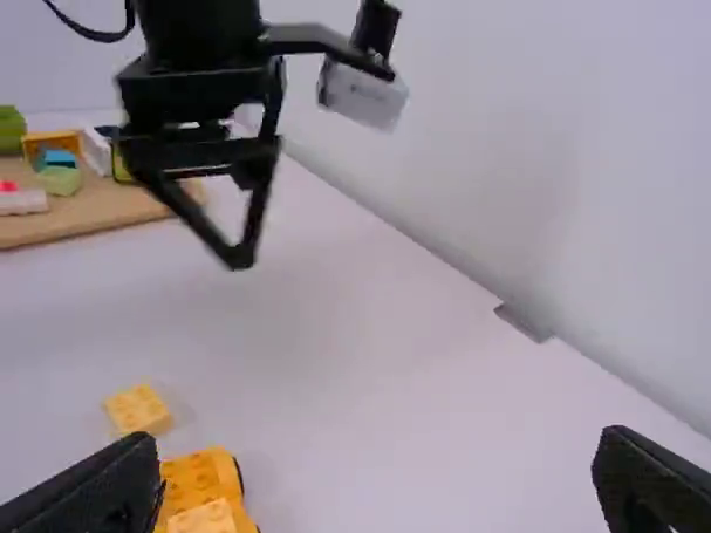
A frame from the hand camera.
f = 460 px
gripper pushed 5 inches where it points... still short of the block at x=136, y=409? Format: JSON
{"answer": true}

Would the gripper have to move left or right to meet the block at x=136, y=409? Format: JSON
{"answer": "left"}

